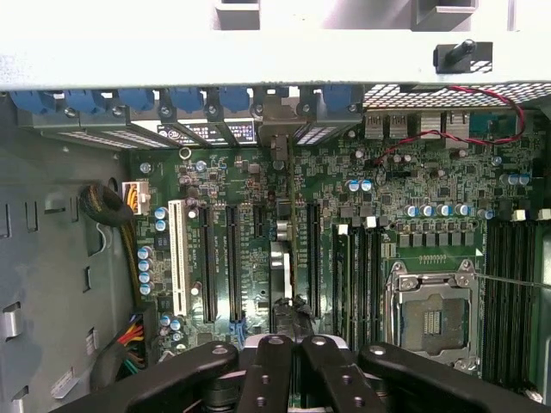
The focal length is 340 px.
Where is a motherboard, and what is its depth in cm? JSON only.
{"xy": [347, 234], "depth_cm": 24.3}
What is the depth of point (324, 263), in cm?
26.5
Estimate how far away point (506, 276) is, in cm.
26.9
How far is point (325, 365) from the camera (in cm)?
9.2
